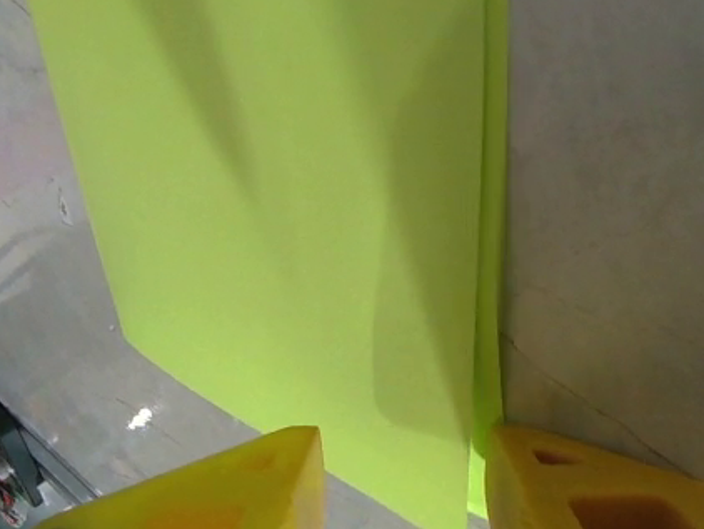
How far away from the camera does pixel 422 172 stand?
7.7 cm

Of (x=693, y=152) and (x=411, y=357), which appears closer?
(x=693, y=152)

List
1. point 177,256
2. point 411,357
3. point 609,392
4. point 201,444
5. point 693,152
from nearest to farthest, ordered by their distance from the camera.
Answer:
point 693,152 < point 609,392 < point 411,357 < point 177,256 < point 201,444

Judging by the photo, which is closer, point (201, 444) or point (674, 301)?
point (674, 301)

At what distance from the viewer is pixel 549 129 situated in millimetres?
63

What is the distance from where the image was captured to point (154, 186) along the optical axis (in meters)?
0.12

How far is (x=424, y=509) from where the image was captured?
115 millimetres

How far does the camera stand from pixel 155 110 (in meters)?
0.11

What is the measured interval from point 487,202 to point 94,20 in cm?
7.8

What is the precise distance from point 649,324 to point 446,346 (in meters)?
0.03

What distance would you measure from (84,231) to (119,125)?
46 mm

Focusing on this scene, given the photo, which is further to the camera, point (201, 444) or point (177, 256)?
point (201, 444)

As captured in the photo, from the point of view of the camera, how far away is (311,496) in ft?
0.28

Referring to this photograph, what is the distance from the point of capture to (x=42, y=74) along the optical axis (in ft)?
0.44

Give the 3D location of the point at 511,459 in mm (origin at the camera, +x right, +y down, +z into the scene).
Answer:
(19, 23, 79)

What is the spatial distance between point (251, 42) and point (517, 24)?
40 mm

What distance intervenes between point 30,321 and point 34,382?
5.7 centimetres

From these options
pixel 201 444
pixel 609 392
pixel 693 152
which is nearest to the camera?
pixel 693 152

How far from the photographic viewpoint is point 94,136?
5.13 inches

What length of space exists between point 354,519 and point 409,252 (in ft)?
0.25

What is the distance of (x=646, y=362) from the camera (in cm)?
6.9

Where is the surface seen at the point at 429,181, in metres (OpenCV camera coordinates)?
(0.009, -0.010, 0.077)

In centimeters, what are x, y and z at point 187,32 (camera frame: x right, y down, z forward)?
(-2.4, -3.4, 9.4)
